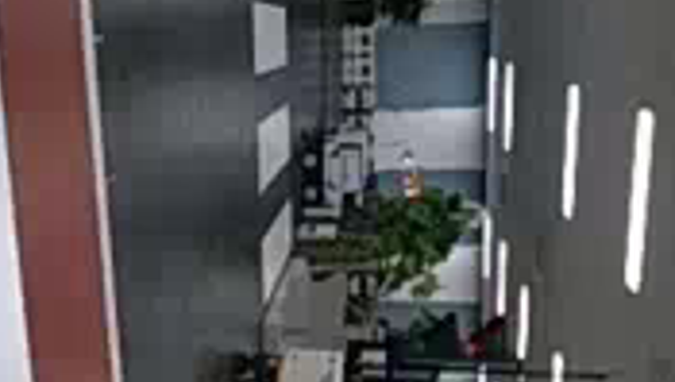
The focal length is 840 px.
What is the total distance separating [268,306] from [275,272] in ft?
1.558

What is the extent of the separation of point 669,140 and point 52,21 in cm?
440.9

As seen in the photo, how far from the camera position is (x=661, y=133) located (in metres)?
6.011

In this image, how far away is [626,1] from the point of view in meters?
6.956

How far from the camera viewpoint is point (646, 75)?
6.454m

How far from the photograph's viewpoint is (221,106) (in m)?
5.323

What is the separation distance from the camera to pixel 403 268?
9.203m

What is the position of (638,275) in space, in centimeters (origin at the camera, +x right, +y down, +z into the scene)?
(202.2, 61.0, 635.6)

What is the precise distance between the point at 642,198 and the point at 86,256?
4.506 m

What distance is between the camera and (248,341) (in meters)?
6.164

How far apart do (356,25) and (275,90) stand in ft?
18.503

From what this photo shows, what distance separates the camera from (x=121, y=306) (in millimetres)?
3280

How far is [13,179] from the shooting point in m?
2.292

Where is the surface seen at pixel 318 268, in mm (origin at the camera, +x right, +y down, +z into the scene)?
(-234, 821, 8985)

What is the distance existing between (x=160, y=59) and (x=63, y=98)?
4.106 feet

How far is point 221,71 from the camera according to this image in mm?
5333

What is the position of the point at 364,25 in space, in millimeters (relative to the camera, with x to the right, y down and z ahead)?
(313, -2427, 12972)

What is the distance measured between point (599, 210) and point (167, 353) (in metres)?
4.685
